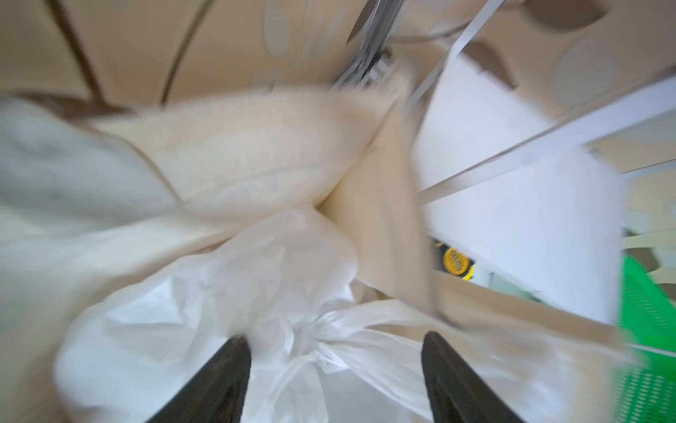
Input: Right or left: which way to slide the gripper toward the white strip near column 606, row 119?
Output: Right.
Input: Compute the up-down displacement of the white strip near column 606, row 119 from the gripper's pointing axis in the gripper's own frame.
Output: 7.9 cm up.
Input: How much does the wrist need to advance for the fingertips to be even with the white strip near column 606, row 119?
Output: Approx. 1.6 cm.
